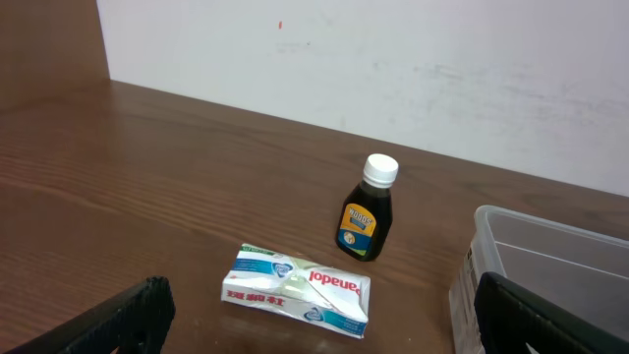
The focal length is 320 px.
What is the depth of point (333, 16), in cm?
52.4
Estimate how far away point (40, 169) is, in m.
0.388
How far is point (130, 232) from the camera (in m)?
0.325
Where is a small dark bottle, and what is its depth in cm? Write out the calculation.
Position in the image: (366, 220)
Edges: (346, 199), (391, 214)
Apparent size = sqrt((391 - 346)**2 + (214 - 199)**2) = 47 px
True size ~ 4.6 cm
Distance from the camera = focal length * true size / apparent size = 320 * 4.6 / 47 = 31.3 cm
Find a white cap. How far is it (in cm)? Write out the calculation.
Position in the image: (378, 172)
Edges: (364, 166), (395, 175)
Apparent size = sqrt((395 - 364)**2 + (175 - 166)**2) = 32 px
True size ~ 2.9 cm
Distance from the camera = focal length * true size / apparent size = 320 * 2.9 / 32 = 29.0 cm
